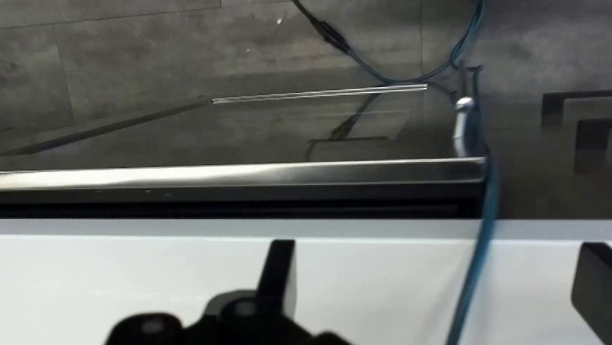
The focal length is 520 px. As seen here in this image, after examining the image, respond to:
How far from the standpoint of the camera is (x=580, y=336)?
0.336m

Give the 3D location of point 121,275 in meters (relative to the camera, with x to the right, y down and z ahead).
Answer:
(-0.152, 0.085, 0.433)

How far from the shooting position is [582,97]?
89.7cm

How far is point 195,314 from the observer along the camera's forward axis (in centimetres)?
42.2

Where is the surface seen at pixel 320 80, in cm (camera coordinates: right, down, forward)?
(3.6, -21.7, 124.6)

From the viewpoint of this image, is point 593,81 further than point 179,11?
No

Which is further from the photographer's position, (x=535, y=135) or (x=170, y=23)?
(x=170, y=23)

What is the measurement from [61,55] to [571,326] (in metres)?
1.418

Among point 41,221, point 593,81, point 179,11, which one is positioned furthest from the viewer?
point 179,11

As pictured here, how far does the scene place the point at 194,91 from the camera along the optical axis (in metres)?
1.347

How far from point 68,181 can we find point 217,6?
874mm

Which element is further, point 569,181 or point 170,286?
point 569,181

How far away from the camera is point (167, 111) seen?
110.4cm

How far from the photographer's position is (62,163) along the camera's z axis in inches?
21.17

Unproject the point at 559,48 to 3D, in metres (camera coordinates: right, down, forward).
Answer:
(0.541, -0.264, 1.095)

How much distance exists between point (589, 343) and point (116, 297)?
36.6 centimetres

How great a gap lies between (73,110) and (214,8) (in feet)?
1.649

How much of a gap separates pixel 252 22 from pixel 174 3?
0.201 metres

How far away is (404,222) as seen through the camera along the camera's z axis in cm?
38.5

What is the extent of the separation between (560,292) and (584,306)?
0.209 metres

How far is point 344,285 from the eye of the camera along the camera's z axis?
0.377m

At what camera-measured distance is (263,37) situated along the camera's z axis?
4.134 ft

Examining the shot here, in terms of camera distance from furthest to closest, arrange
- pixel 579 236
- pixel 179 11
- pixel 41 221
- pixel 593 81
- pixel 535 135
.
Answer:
pixel 179 11 > pixel 593 81 > pixel 535 135 > pixel 41 221 > pixel 579 236
